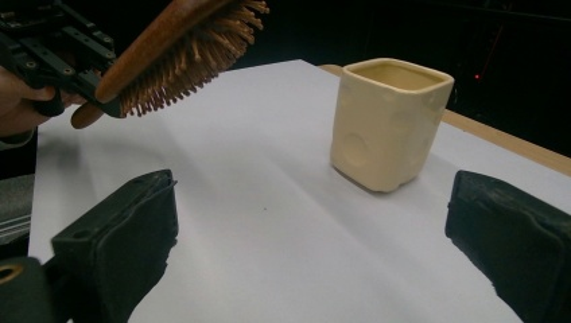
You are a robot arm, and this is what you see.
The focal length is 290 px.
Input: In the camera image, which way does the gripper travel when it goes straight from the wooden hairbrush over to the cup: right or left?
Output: right
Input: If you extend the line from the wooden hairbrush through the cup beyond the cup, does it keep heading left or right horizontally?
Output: right
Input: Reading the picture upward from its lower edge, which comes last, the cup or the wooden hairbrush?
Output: the wooden hairbrush
